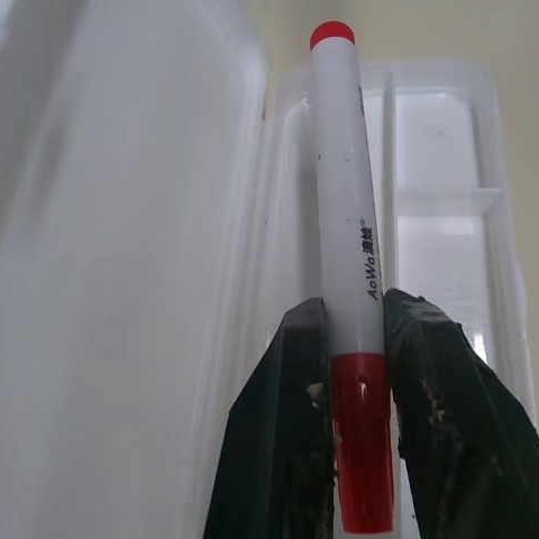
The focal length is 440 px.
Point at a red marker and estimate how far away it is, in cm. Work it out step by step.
Pixel: (353, 291)
Endpoints: (322, 279), (380, 275)
Size in pixels = sqrt((380 - 322)^2 + (279 - 275)^2) = 58 px
Actual size: about 1.3 cm
Distance = focal length * actual size / size in pixels = 440 * 1.3 / 58 = 9.9 cm
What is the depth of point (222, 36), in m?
0.16
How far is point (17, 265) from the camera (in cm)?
8.0
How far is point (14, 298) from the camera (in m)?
0.08
